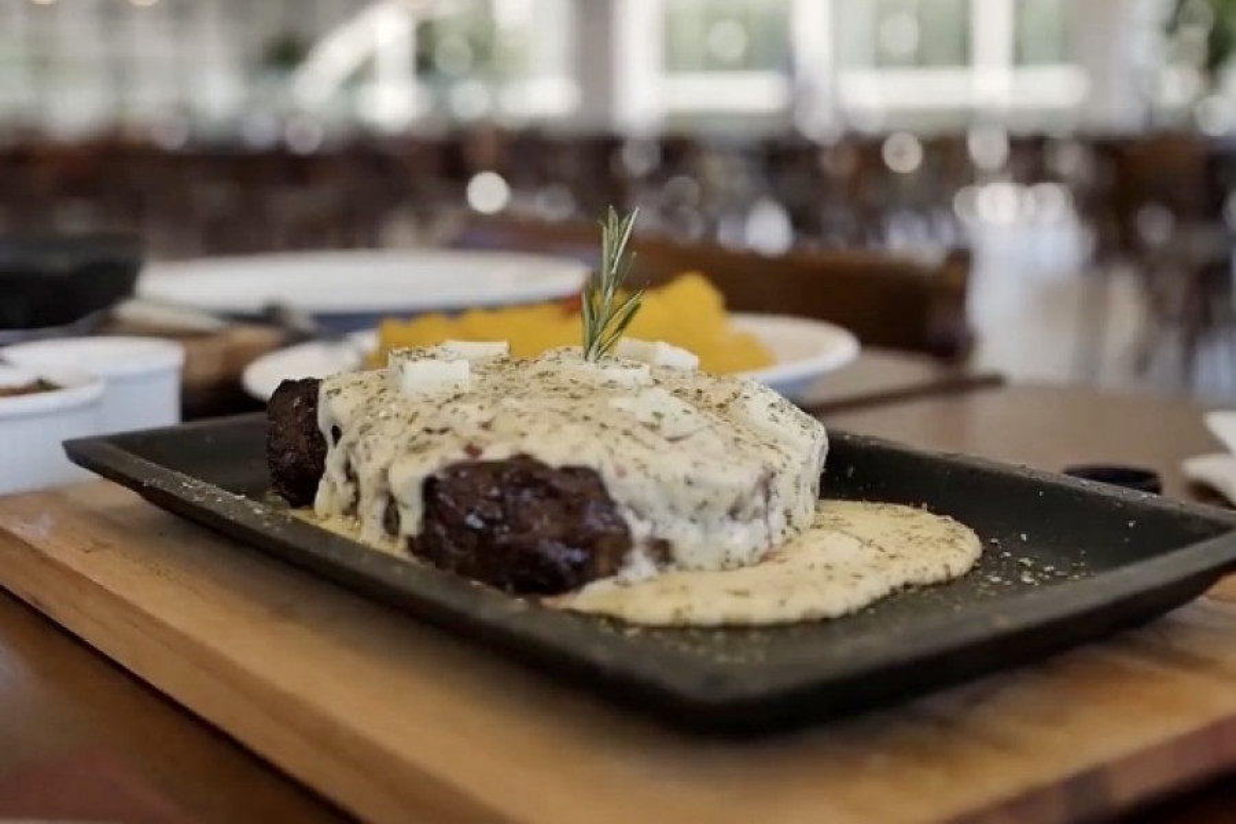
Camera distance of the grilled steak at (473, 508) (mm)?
641 mm
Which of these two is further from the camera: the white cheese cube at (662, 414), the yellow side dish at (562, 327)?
The yellow side dish
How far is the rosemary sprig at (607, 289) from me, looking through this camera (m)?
0.774 m
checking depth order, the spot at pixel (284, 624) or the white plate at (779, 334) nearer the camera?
The spot at pixel (284, 624)
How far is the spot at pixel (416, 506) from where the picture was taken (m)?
0.657 m
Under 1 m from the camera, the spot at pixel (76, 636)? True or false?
True
